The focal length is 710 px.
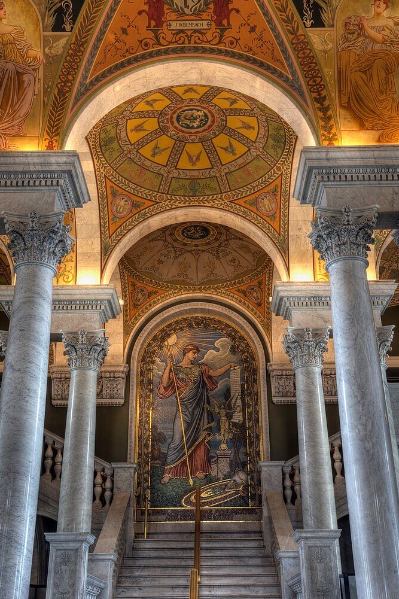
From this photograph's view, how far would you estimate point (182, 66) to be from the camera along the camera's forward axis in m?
9.13

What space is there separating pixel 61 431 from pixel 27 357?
717cm

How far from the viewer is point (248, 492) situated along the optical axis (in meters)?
13.7

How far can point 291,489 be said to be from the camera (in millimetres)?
12725

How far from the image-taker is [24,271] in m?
7.62

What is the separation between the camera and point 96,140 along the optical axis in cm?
1145

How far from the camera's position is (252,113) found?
1133 centimetres

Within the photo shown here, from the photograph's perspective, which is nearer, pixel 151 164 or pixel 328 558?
pixel 328 558

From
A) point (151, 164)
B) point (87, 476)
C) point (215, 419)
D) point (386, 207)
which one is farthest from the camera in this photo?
point (215, 419)

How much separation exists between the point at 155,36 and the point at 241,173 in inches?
150

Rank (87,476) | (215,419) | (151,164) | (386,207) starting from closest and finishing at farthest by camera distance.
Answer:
(386,207) < (87,476) < (151,164) < (215,419)

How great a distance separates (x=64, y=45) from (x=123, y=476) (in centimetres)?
762

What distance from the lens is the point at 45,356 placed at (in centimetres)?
732

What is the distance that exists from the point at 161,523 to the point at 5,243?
19.4 feet

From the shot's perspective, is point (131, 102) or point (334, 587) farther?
point (131, 102)

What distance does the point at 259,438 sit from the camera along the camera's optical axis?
14.2 m

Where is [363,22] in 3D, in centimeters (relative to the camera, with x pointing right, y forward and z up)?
(197, 857, 333)

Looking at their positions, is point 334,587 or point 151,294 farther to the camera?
point 151,294

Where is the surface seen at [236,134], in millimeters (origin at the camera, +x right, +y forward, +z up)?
(617, 11866, 2738)

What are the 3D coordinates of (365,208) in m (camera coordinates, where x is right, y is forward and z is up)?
(1.82, 7.80, 0.99)

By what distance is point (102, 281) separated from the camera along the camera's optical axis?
11592 mm

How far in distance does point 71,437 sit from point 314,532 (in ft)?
12.6

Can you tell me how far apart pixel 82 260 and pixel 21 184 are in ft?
12.2
